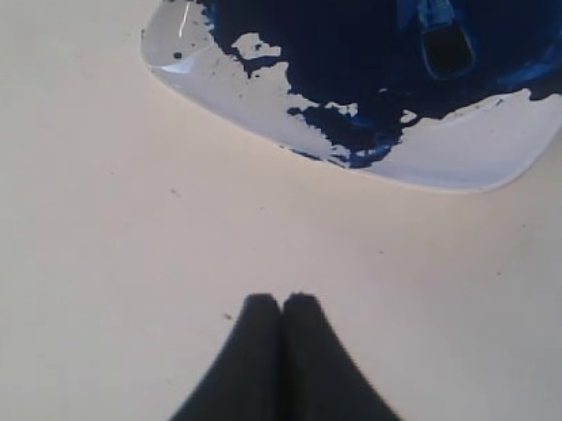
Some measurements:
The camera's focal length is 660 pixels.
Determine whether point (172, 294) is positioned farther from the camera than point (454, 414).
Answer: Yes
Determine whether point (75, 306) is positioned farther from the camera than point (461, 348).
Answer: Yes
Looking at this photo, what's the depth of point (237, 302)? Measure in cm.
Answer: 32.8 centimeters
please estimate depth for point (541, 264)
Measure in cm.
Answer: 30.1 centimeters
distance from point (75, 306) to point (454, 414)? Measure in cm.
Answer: 19.1 centimeters
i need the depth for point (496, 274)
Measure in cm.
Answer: 30.4 centimeters
